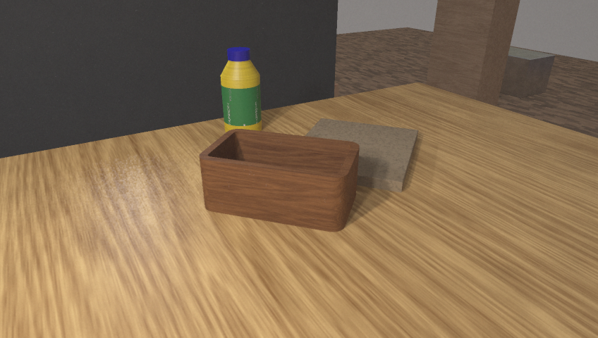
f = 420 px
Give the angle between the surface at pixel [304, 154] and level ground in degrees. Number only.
90
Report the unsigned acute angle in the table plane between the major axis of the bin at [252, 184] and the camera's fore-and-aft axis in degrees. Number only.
73
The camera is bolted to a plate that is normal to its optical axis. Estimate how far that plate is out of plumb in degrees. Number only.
27
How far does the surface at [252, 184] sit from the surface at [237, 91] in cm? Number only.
21
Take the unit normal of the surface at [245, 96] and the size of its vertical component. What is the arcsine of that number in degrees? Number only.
0
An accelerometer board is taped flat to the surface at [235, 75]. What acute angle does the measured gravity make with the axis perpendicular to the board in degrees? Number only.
59
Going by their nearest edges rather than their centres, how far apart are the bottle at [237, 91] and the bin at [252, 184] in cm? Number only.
12
